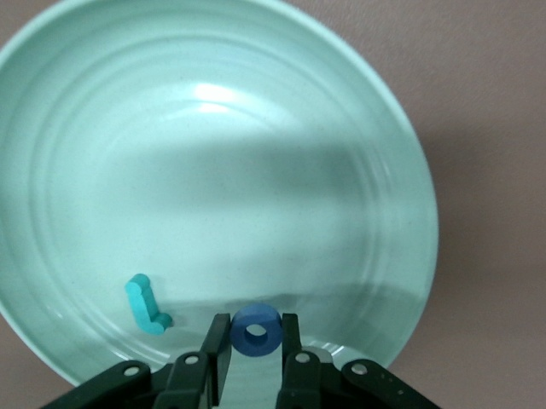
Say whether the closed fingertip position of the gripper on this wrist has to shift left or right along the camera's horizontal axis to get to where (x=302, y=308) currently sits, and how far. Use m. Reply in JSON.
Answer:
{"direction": "right", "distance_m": 0.023}

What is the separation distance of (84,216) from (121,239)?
21mm

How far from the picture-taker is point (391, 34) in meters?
0.128

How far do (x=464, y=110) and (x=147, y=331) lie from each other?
7.02 inches

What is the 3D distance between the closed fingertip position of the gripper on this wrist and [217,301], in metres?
0.024

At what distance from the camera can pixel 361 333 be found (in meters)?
0.150

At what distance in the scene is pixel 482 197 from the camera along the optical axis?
0.143 metres

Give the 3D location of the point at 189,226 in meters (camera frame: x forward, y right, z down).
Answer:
(0.155, -0.040, 0.008)

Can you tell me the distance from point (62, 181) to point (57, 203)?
11 mm

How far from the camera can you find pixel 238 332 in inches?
5.89

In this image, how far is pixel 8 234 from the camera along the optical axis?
15.1 cm

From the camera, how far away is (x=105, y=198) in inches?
6.11

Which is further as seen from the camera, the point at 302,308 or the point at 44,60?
the point at 302,308

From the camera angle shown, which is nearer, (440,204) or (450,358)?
(440,204)

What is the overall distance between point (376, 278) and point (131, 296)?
0.385 feet

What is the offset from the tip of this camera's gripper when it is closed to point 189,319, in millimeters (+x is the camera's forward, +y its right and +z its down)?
(5, -34, -5)

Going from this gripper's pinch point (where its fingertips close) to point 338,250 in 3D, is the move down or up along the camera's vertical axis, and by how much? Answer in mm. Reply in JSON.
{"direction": "up", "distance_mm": 43}

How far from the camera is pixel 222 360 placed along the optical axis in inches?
5.35

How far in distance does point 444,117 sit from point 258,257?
0.100 meters

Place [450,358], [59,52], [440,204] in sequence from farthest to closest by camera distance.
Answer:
1. [450,358]
2. [440,204]
3. [59,52]

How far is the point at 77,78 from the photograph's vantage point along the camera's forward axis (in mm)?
133

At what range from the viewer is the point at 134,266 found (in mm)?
164

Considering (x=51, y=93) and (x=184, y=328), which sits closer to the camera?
(x=51, y=93)

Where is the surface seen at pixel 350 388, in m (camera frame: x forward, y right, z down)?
(0.104, 0.024, 0.057)

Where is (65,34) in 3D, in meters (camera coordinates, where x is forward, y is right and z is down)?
(0.120, -0.077, -0.064)

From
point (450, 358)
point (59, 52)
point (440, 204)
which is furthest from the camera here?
point (450, 358)

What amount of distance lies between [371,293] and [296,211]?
0.050 metres
